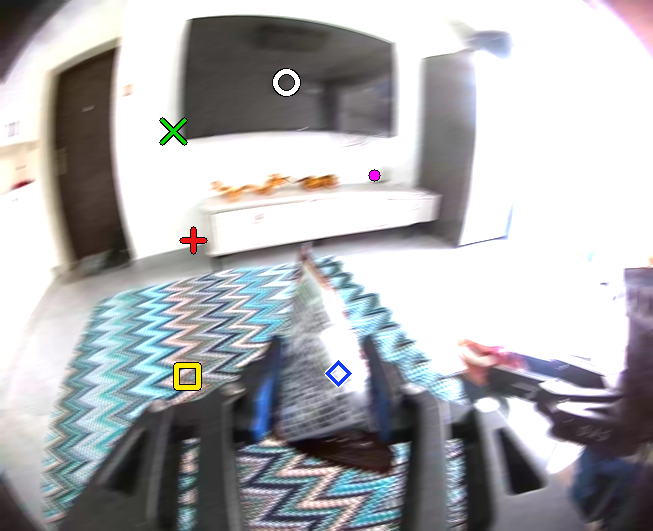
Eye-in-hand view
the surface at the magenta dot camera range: 6 feet
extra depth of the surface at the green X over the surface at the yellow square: 3 feet
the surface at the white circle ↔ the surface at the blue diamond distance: 6 feet
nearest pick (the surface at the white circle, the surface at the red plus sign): the surface at the white circle
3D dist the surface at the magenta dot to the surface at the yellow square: 7 feet
